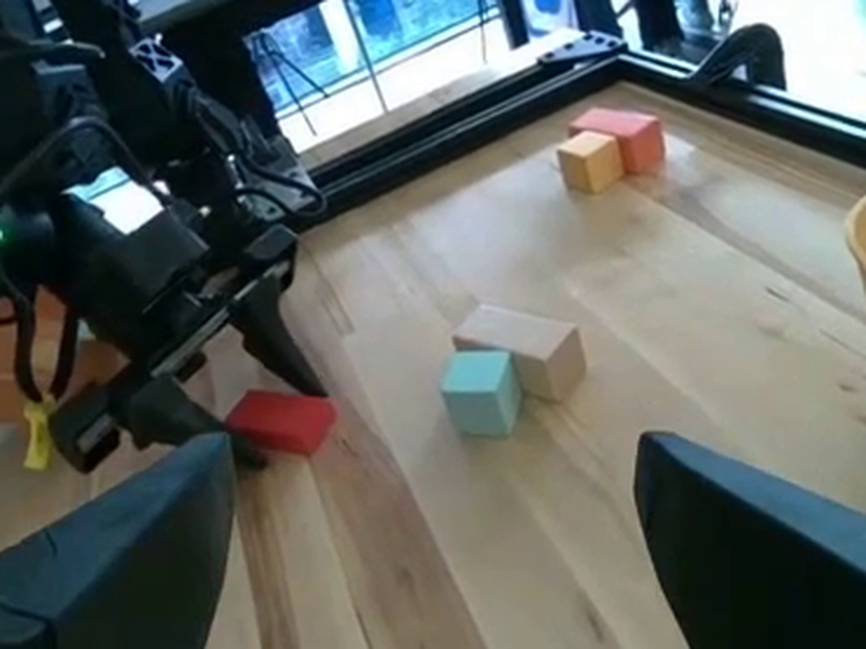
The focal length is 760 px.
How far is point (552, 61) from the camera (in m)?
0.683
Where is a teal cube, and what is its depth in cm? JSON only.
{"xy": [479, 386], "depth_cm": 36.3}
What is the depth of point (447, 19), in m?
3.348
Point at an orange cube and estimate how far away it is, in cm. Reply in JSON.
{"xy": [633, 129], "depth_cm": 51.0}
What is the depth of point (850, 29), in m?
2.387
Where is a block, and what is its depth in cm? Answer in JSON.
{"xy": [540, 339], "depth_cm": 37.4}
